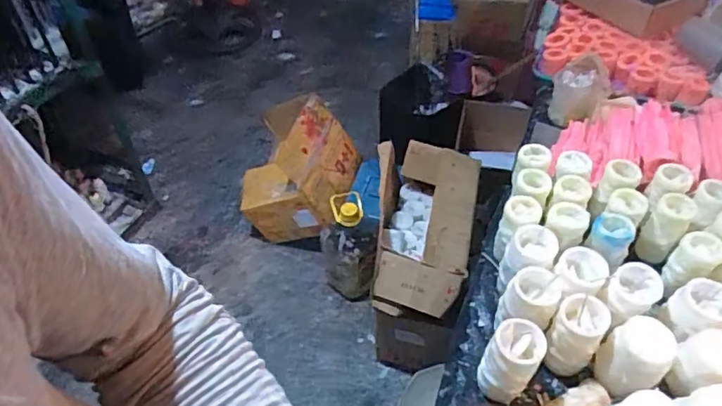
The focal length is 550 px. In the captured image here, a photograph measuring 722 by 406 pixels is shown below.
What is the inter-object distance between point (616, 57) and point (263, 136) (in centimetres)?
113.8

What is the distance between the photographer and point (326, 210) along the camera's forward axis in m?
1.540

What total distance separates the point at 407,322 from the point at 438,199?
30.6 cm

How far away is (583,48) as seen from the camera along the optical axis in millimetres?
1197

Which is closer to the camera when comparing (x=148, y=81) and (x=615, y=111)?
(x=615, y=111)

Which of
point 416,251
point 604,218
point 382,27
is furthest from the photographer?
point 382,27

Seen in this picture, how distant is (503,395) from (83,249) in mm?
568

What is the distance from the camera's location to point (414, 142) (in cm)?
135.7

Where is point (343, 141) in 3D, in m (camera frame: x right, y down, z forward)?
(-0.055, -0.189, 1.691)

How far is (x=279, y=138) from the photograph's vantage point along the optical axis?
1.817m

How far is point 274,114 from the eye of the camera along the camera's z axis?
70.57 inches

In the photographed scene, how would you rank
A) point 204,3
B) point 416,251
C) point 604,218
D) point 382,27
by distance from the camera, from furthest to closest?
point 204,3, point 382,27, point 416,251, point 604,218

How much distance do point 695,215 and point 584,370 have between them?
0.278 metres

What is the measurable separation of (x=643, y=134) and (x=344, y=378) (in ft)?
3.098

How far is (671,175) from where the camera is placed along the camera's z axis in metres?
0.832

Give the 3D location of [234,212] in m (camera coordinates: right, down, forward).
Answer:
(-0.408, 0.031, 1.774)

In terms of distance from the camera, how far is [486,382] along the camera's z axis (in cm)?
67.8

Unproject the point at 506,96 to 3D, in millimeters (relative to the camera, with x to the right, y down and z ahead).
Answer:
(490, -360, 1854)

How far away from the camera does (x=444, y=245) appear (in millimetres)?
1180

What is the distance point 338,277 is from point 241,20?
148.6 cm

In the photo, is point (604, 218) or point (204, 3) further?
point (204, 3)

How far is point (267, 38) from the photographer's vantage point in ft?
8.073

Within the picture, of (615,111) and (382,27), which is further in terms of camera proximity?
(382,27)
